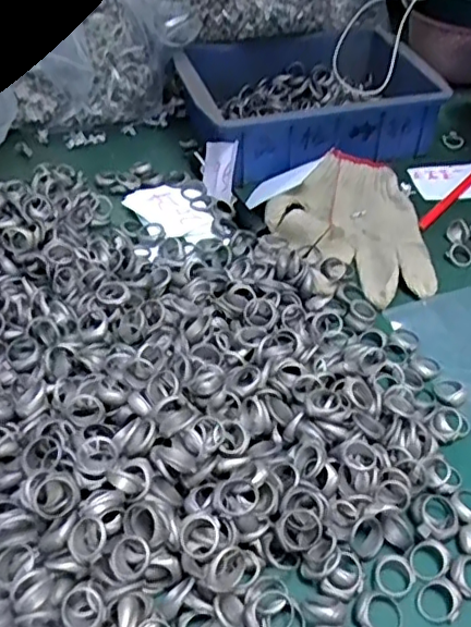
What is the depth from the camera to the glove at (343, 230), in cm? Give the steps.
Edges: (286, 192), (433, 295)
Real span across the line of sight ~ 15.9 cm
Apparent span = sqrt((433 - 286)**2 + (295 - 192)**2) = 179 px
Focal length ~ 650 px
Distance = focal length * real span / apparent span = 650 * 15.9 / 179 = 57.7 cm
